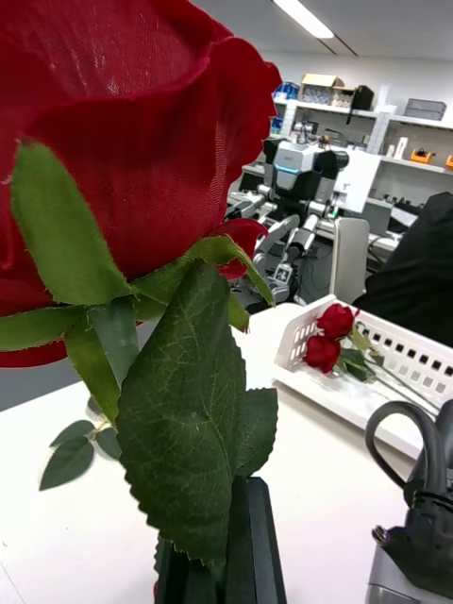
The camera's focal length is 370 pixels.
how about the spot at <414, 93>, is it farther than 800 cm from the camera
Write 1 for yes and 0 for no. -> 0
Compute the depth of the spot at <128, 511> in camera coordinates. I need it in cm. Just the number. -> 39.9
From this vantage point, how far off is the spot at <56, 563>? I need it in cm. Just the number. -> 33.8
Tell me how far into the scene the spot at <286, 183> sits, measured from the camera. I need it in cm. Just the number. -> 213.0
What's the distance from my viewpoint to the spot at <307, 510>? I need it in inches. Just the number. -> 17.7
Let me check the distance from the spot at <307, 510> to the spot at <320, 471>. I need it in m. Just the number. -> 0.074
